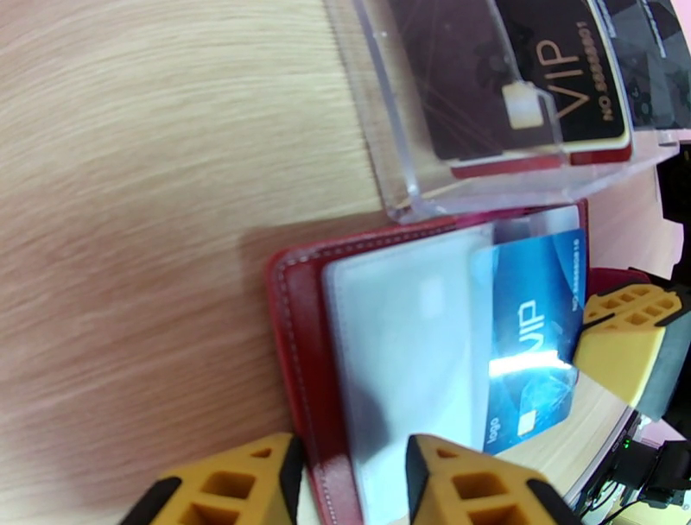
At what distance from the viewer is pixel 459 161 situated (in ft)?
0.301

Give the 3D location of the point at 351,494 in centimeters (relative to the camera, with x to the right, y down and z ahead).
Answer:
(0.0, 6.8, 9.4)

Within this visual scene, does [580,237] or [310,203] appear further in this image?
[580,237]

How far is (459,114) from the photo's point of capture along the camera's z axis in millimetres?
83

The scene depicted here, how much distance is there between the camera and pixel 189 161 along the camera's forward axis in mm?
71

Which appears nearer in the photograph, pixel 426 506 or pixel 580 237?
pixel 426 506

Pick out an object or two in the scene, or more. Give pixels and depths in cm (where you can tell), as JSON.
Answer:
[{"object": "clear rack", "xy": [414, 173]}, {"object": "blue VIP credit card", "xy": [528, 329], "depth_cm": 11.1}]

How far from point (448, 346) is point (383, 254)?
1.38 inches

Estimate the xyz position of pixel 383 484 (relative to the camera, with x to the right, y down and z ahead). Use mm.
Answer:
(11, 67, 98)

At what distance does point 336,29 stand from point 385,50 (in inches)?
0.58

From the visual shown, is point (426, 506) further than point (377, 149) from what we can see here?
No

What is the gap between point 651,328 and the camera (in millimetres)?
102

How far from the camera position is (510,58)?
0.220 feet

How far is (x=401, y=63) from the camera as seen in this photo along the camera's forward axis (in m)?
0.086

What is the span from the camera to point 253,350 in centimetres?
8.4

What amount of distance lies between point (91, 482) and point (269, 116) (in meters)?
0.108

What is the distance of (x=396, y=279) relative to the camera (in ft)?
0.292

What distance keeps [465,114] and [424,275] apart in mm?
43
